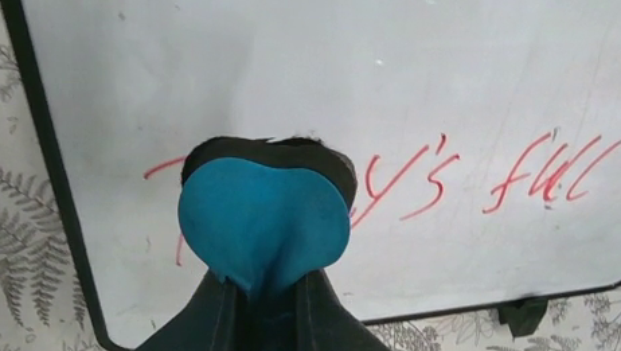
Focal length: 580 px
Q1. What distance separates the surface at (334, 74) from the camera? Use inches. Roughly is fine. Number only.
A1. 7

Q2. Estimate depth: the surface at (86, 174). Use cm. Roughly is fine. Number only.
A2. 19

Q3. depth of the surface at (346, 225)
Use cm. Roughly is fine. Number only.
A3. 12

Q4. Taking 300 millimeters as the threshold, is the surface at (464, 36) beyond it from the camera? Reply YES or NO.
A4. NO

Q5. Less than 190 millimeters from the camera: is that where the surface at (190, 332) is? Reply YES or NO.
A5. YES

